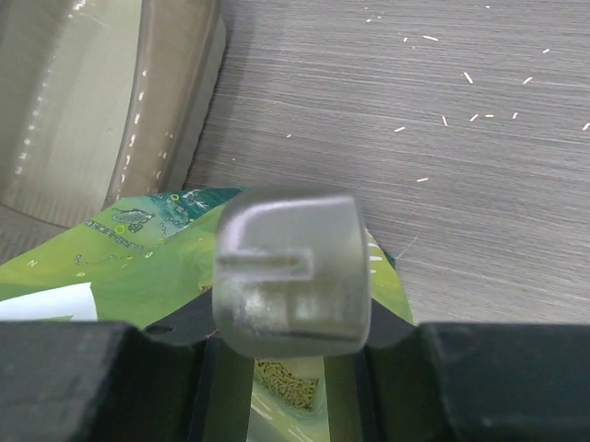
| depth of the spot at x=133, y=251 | 19.0 centimetres |
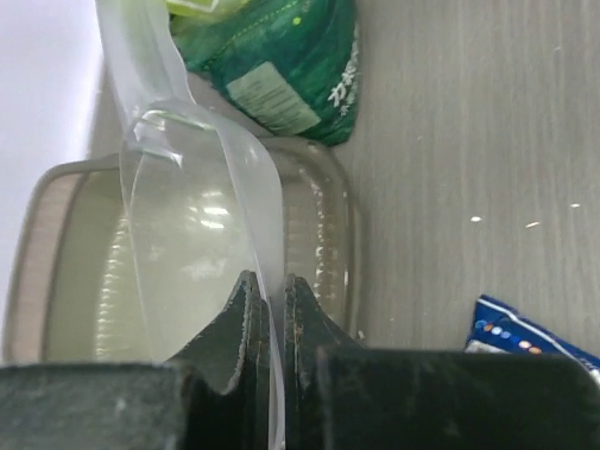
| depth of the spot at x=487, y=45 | 36.6 centimetres |
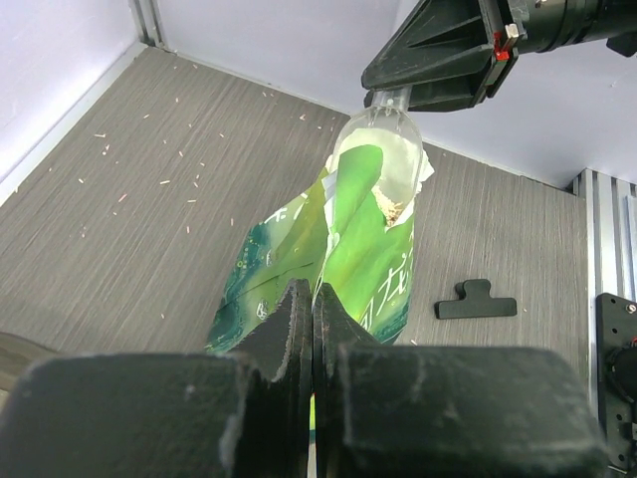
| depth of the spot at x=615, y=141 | 55.0 centimetres |
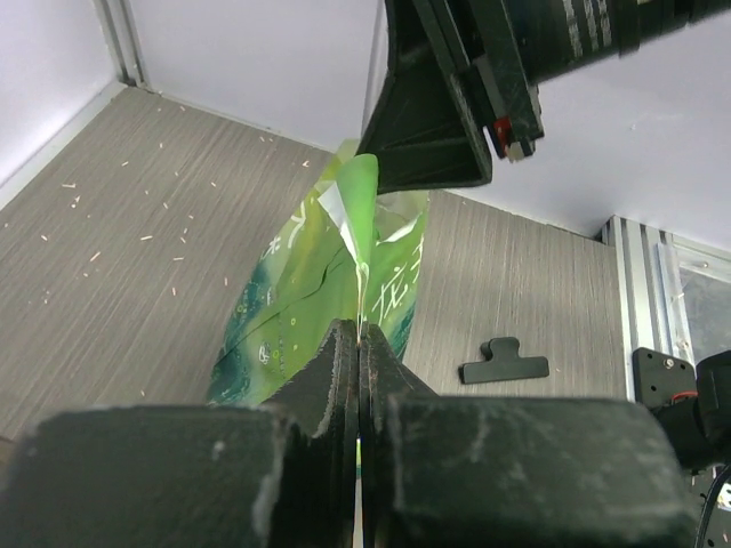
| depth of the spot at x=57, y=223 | 47.5 centimetres |
